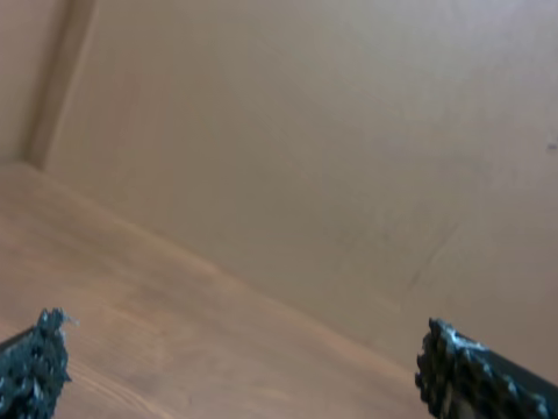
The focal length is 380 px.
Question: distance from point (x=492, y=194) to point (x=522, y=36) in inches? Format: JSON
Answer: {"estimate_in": 10.8}

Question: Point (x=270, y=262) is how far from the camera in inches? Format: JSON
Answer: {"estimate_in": 32.4}

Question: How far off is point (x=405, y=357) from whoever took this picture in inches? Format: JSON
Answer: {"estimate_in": 33.6}

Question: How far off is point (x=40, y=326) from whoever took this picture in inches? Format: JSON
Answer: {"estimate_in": 3.3}

